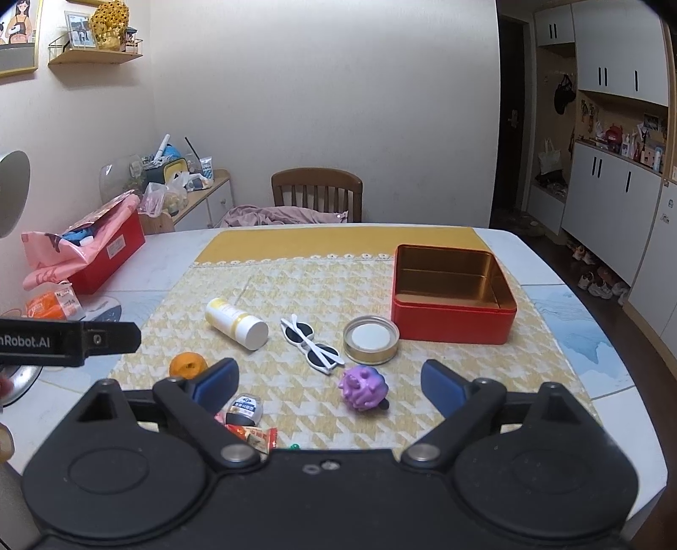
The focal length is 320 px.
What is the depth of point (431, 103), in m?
1.187
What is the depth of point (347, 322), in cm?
48.8
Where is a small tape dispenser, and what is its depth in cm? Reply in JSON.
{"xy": [246, 409], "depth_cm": 33.4}
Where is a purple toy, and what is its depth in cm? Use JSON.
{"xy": [363, 387], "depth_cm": 32.3}
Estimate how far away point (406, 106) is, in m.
1.206
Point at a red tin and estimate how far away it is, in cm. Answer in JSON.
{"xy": [453, 292], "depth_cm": 54.7}
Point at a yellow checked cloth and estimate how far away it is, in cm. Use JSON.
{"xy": [296, 288], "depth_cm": 57.3}
